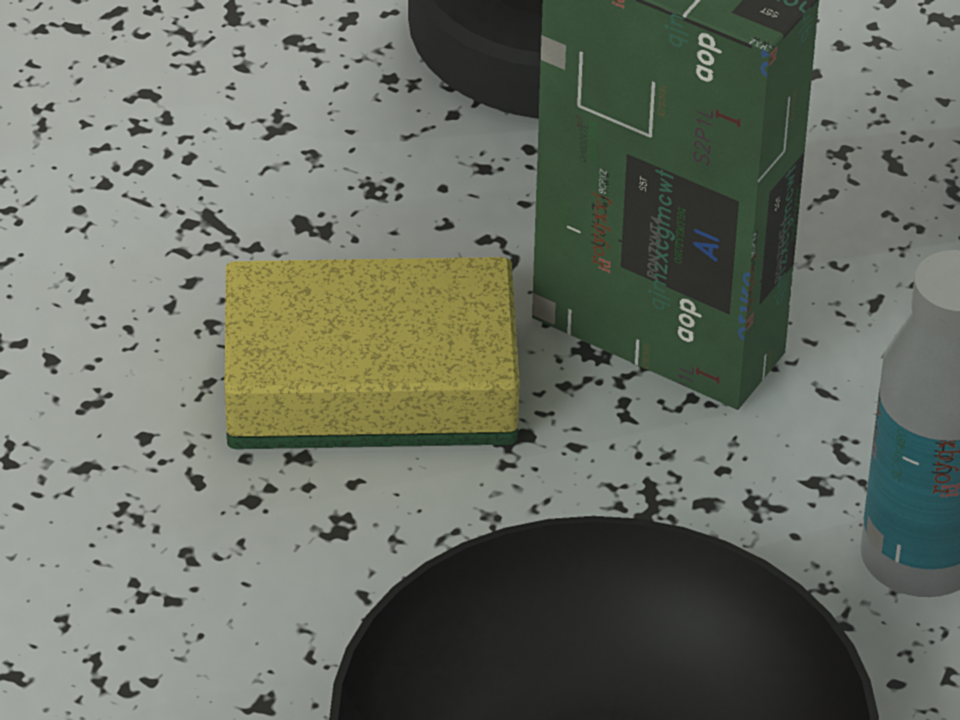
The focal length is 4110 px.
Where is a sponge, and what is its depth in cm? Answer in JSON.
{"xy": [370, 353], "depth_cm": 151.3}
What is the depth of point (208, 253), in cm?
159.6
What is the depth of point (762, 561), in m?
1.427
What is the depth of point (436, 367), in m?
1.509
